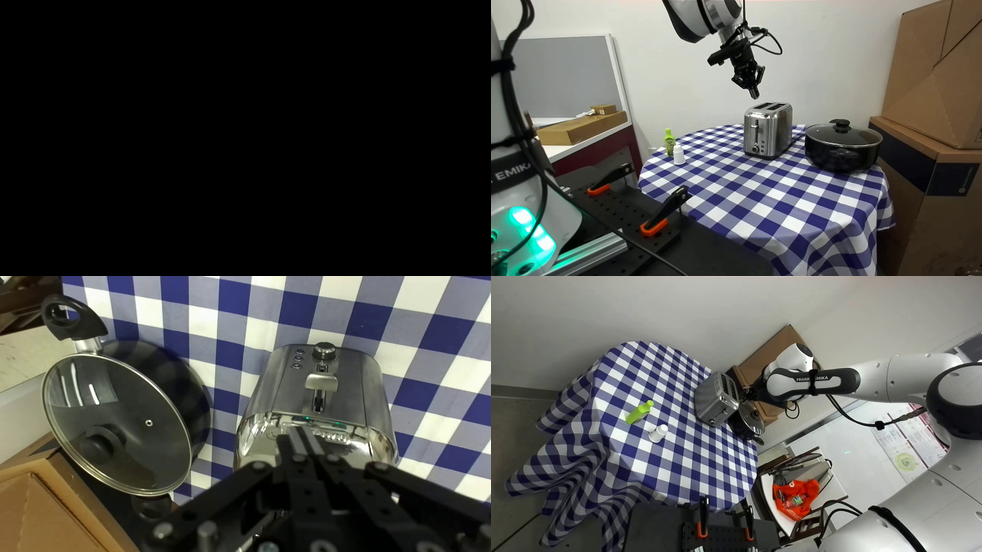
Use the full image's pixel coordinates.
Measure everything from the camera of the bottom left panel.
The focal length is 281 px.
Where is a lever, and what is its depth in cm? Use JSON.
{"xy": [321, 381], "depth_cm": 25.2}
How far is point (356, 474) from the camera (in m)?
0.120
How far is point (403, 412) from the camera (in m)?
0.390
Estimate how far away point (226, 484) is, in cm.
10.6
